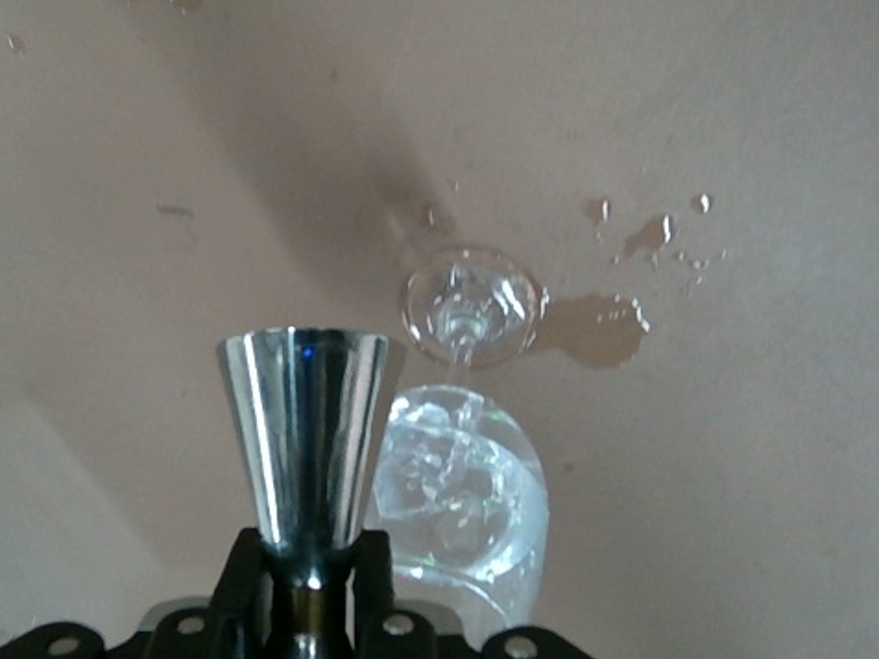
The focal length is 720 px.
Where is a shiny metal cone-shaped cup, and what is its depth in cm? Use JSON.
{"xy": [311, 390], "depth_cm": 13.3}
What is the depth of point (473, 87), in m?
0.313
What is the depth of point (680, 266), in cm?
33.4
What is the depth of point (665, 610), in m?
0.448
